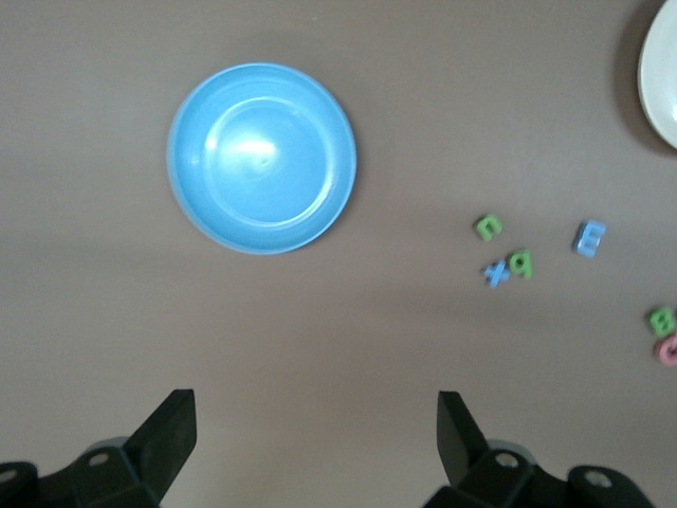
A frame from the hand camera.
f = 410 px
Question: gripper has to go right for the blue plate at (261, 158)?
A) Yes
B) No
Answer: B) No

Question: Advance the TCP 20 cm along its approach direction: would it remain short of the blue plate?
A) No
B) Yes
Answer: B) Yes

